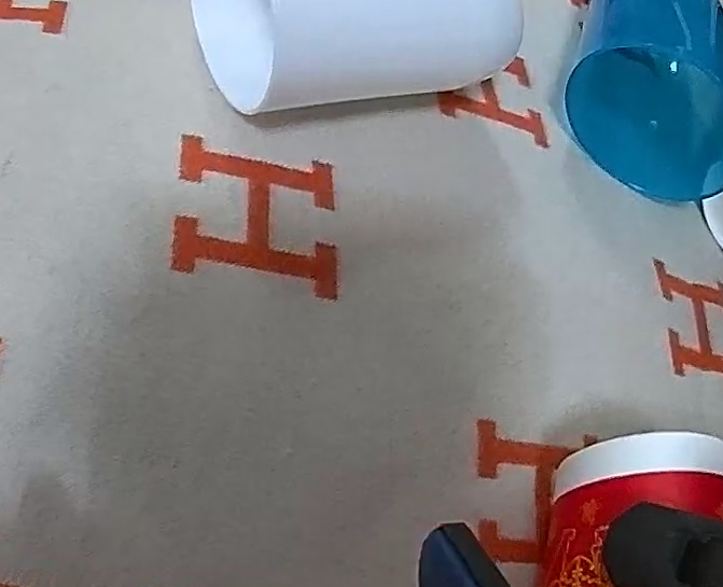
In the comparison between pixel (194, 495) and pixel (501, 58), the closer to the camera is pixel (194, 495).
Between pixel (344, 414) and pixel (494, 309), the one that comes first in depth is pixel (344, 414).
Pixel (499, 215) has a depth from the camera of 22 centimeters.
The z-distance from the camera to pixel (462, 46) is 19 centimeters.
Pixel (342, 54) is at a depth of 17 centimeters.
Pixel (342, 54) lies at a distance from pixel (499, 215) of about 8 centimeters.
The Euclidean distance from pixel (194, 495) to pixel (494, 309) measures 10 centimeters.
